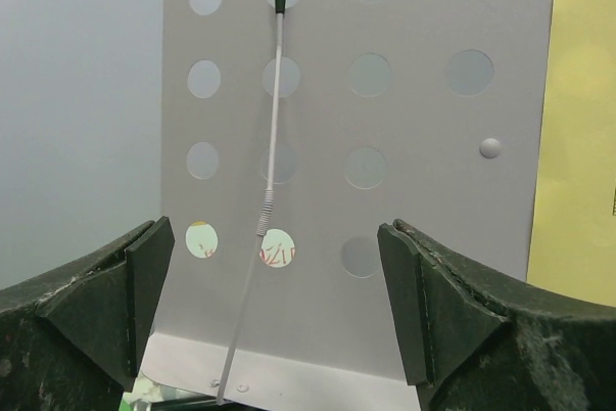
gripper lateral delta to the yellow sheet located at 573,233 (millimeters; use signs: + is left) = -121
